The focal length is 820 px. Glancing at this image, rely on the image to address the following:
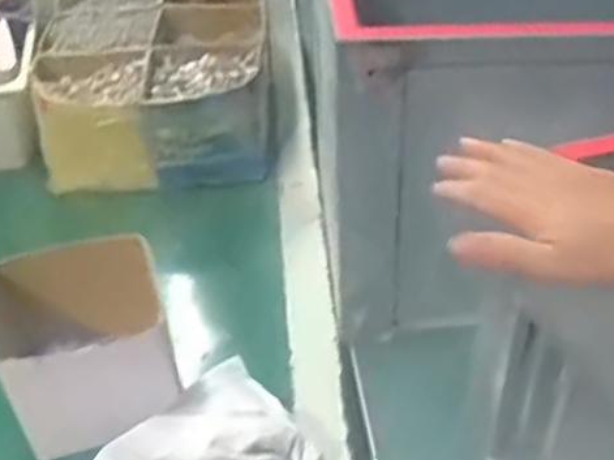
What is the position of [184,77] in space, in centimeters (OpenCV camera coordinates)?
(-14.4, -18.0, 103.4)

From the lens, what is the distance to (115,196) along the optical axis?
3.329ft

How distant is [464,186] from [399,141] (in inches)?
8.58

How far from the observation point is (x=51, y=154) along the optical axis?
3.290 ft

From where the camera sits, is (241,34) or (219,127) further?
(241,34)

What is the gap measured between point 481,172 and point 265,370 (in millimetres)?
723

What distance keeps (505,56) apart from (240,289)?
555 mm

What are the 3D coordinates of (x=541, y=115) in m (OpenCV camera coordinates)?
(0.191, -0.093, 0.662)

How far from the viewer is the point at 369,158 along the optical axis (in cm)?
67.5

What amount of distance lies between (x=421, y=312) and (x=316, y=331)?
0.339 ft

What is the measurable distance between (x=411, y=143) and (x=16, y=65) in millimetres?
566

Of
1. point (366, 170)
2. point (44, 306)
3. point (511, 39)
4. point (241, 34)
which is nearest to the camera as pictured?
point (511, 39)

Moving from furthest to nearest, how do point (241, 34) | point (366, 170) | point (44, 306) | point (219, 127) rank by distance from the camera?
point (241, 34) > point (219, 127) > point (44, 306) > point (366, 170)

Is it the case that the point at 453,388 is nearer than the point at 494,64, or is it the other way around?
the point at 494,64

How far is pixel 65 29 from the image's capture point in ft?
3.611

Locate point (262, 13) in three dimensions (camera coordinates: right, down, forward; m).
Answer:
(-0.059, -0.303, 1.214)

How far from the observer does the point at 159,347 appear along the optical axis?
2.237 ft

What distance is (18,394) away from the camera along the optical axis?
2.132ft

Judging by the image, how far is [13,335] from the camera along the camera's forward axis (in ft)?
2.557

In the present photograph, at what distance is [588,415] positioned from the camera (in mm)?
444

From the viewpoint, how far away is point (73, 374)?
0.655 m

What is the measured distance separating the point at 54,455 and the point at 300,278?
0.288 meters

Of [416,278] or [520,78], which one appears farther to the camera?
[416,278]
